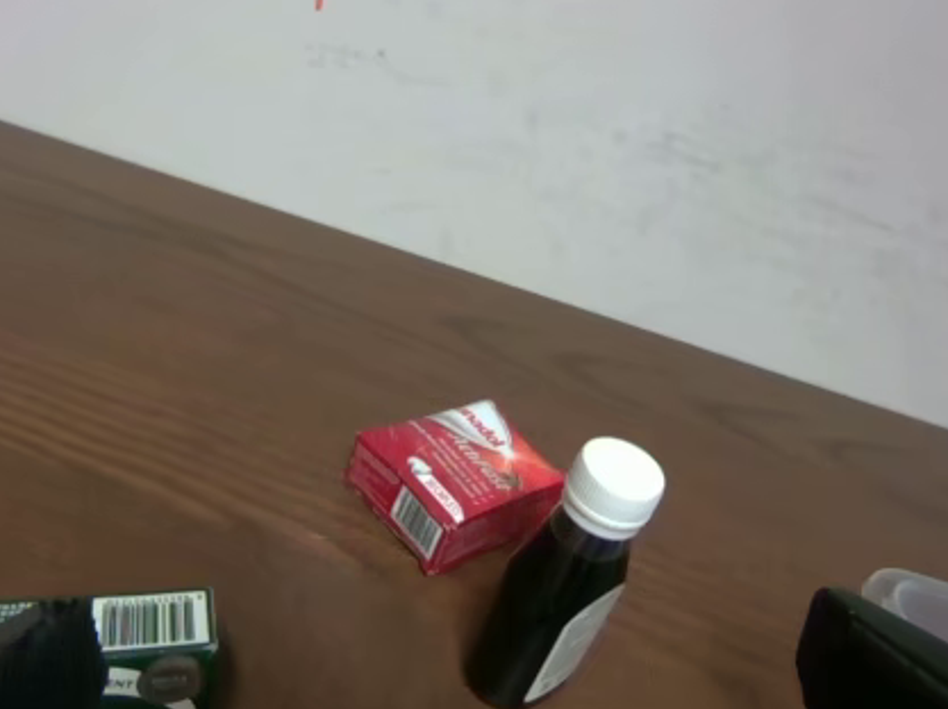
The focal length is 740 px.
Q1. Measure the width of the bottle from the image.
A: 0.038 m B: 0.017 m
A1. A: 0.038 m

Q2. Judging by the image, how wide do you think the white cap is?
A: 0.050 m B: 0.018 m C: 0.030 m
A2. C: 0.030 m

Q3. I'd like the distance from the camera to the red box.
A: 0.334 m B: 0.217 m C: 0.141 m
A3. A: 0.334 m

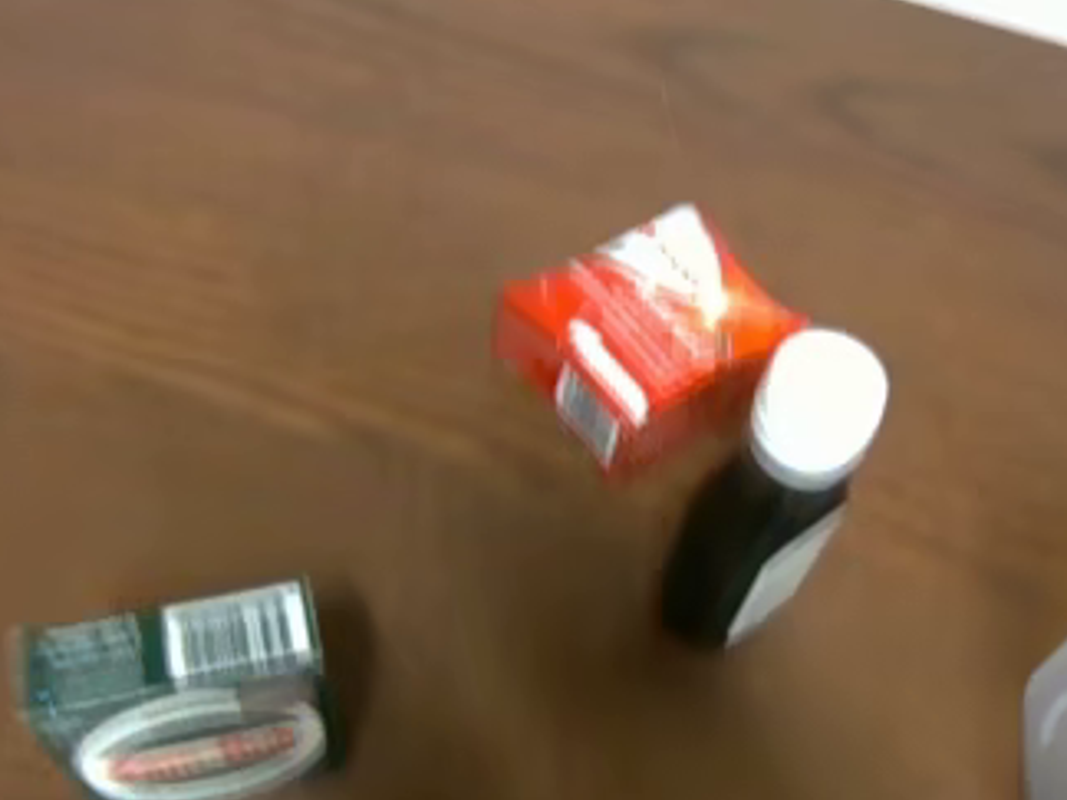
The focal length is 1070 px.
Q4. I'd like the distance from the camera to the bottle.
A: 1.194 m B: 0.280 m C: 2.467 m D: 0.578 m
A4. B: 0.280 m

